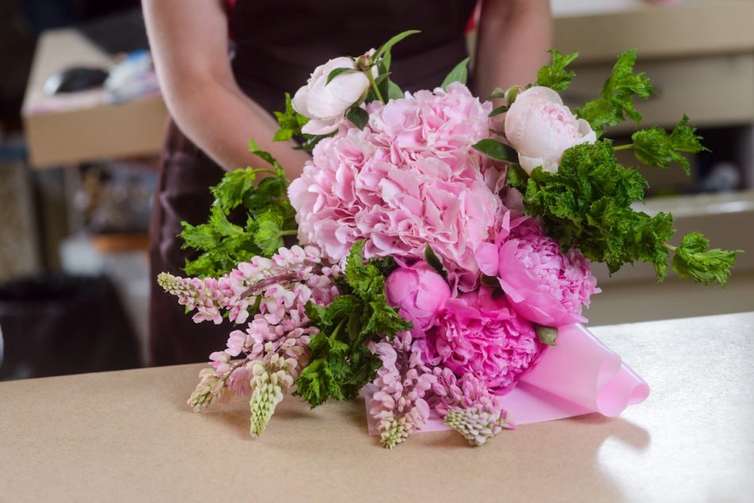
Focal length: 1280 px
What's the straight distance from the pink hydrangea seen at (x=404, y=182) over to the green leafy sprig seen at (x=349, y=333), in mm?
Roughly 131 millimetres.
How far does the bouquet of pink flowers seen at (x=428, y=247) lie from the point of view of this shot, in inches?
Roughly 41.6 inches.
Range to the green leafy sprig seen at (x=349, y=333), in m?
Roughly 1.053 metres.
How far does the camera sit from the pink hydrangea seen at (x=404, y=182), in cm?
Roughly 105.2 centimetres.
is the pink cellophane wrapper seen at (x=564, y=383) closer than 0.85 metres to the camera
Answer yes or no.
No.
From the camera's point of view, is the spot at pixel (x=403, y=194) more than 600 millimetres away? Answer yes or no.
Yes.
